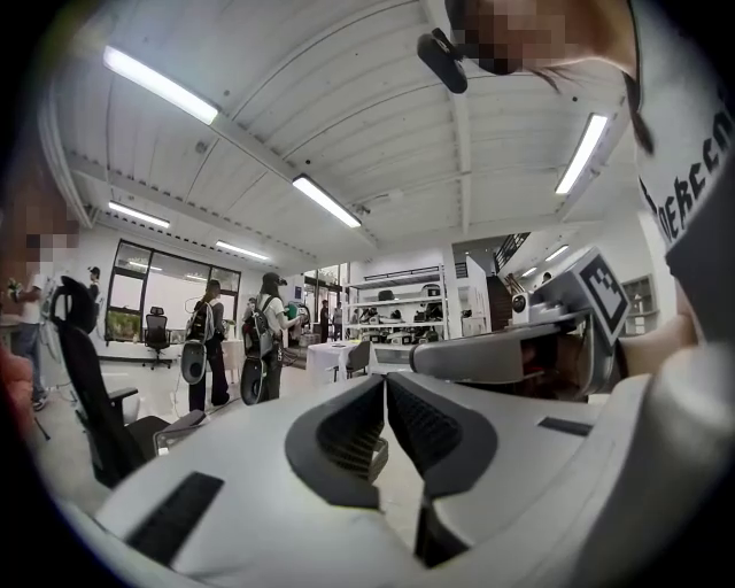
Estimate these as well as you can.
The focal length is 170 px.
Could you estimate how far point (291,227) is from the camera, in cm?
approx. 281cm
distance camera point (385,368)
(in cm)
approx. 271cm
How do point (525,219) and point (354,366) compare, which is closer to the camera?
point (354,366)
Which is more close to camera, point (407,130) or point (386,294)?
point (407,130)
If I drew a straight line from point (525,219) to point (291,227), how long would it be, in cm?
approx. 418cm
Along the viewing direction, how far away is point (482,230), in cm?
approx. 273cm
